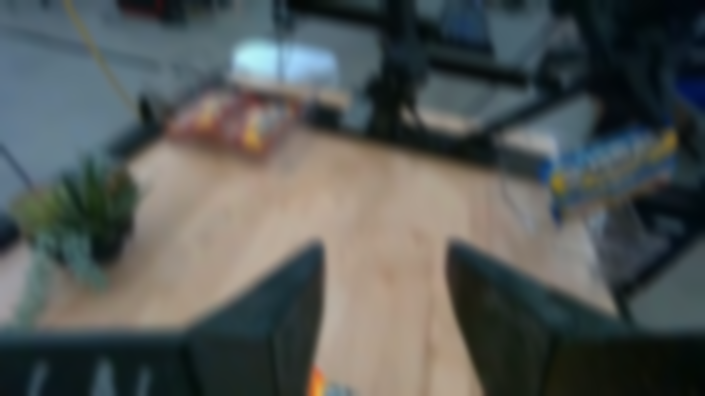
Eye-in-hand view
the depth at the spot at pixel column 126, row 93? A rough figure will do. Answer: 2.41m
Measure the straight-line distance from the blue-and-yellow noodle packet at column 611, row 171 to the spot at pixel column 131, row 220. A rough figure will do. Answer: 0.51m
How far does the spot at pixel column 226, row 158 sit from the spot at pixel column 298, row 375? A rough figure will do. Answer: 0.56m
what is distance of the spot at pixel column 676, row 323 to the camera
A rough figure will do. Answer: 1.40m
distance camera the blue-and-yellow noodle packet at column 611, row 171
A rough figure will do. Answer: 0.34m
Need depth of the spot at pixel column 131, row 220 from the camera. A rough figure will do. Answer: 0.41m
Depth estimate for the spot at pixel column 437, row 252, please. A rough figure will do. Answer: 0.48m
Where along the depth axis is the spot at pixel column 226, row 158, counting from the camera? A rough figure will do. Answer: 0.58m
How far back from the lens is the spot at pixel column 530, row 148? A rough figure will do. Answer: 0.65m
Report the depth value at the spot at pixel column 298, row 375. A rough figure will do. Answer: 0.08m
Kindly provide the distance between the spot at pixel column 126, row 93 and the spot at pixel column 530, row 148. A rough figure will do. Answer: 2.66m
